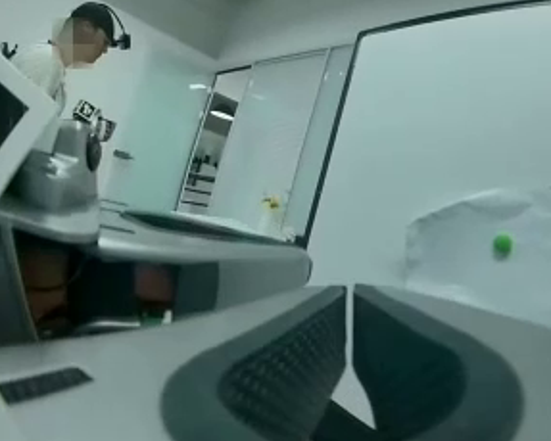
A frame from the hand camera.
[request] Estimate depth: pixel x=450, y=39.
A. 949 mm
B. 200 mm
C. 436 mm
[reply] C
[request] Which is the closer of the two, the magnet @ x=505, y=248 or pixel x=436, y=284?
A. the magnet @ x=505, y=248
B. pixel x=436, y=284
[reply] A
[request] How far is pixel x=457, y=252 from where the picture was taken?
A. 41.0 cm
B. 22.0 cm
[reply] A
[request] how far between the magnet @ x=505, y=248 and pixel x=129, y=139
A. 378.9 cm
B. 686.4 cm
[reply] A
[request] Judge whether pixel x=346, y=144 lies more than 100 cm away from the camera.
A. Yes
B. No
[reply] B
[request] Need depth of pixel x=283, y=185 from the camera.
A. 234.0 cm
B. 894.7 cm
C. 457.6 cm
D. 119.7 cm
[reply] A
